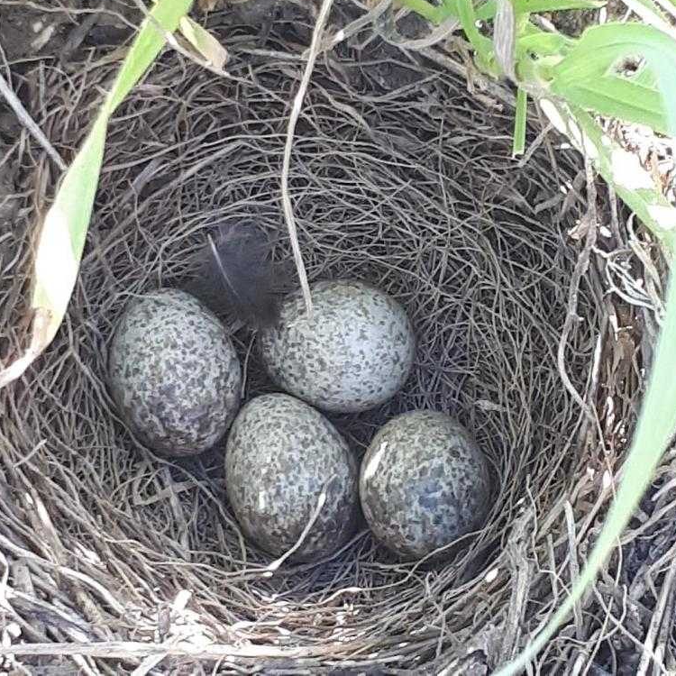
The small feather near (239, 275) lies at a distance from the grey speckled egg near (175, 374) of about 2.3 centimeters.
The true width of the grey speckled egg near (175, 374) is 1.9 centimeters.
The real width of the small feather near (239, 275) is roughly 1.2 centimeters.
